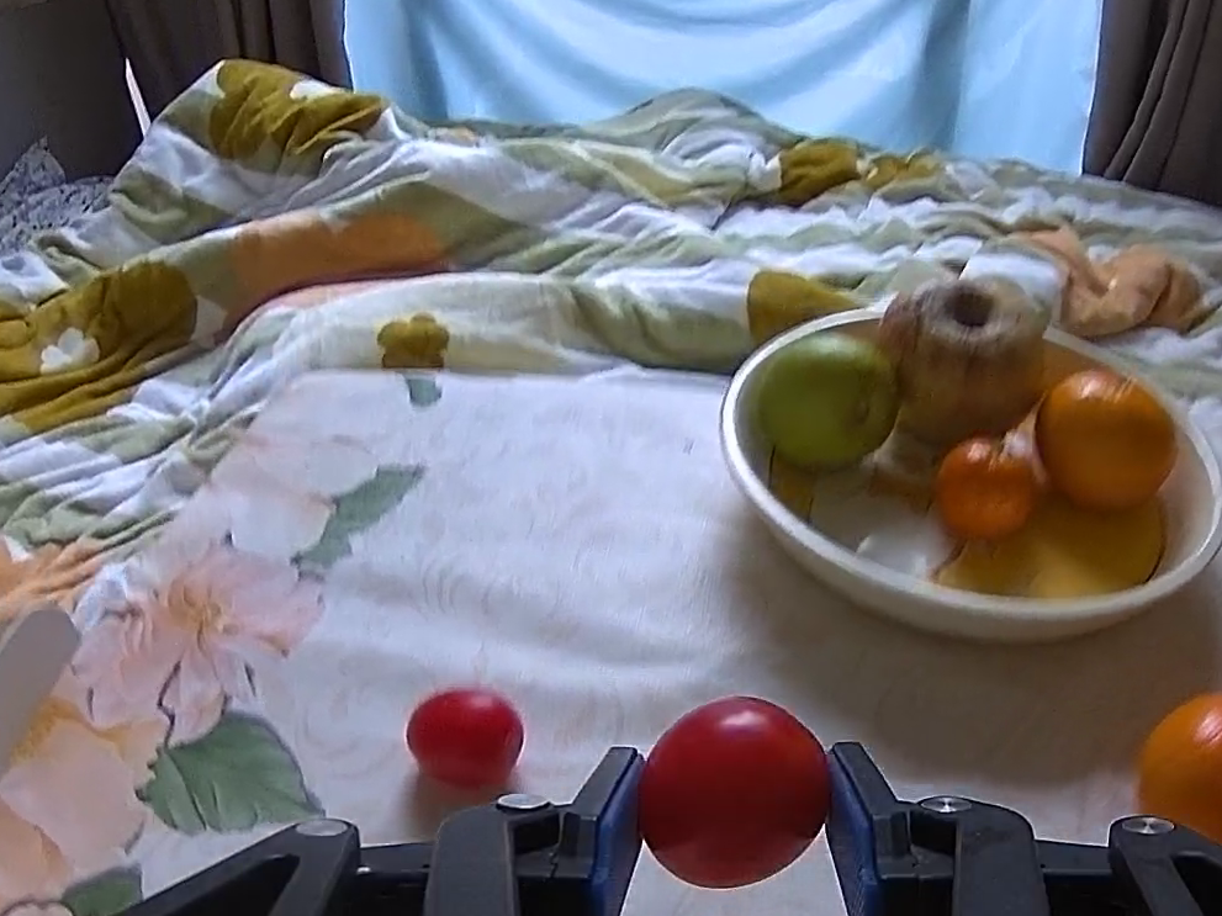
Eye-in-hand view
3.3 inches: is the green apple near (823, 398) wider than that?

Nope.

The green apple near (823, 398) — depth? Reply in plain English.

Seen from the camera, the green apple near (823, 398) lies at a depth of 13.3 inches.

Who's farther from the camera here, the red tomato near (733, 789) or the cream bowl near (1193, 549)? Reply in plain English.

Of the red tomato near (733, 789) and the cream bowl near (1193, 549), the more distant from the viewpoint is the cream bowl.

